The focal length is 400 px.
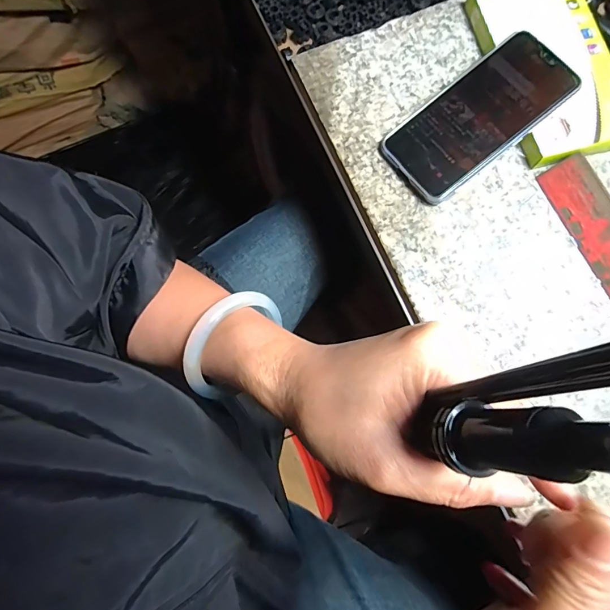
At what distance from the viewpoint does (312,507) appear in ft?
1.759

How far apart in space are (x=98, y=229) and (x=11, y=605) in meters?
0.190

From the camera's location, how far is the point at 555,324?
31.6cm

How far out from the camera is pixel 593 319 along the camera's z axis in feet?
1.034

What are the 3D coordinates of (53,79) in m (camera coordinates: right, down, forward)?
(-0.643, -0.577, 1.026)

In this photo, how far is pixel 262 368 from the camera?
0.197 m

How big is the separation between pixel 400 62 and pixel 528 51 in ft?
0.354

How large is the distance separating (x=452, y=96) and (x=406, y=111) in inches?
1.57

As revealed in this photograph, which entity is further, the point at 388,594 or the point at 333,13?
the point at 388,594

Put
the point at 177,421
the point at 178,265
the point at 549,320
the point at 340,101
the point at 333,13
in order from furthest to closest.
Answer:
the point at 333,13, the point at 340,101, the point at 549,320, the point at 178,265, the point at 177,421

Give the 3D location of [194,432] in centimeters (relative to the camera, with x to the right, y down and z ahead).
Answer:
(-6.6, 7.7, 24.4)

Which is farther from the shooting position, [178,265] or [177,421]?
[178,265]

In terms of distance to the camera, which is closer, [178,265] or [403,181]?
[178,265]

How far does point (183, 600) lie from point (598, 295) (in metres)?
0.373

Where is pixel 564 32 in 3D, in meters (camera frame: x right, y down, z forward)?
(0.227, -0.239, 0.336)

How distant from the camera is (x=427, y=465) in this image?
0.151 metres

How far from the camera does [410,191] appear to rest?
33.9 cm

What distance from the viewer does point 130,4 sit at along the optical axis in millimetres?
900

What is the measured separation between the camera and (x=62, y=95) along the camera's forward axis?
1.078 metres

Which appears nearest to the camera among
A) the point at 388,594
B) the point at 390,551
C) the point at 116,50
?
the point at 388,594

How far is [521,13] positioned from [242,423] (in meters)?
0.467

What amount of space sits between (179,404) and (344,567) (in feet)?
1.105

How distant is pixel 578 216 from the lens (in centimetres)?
32.2
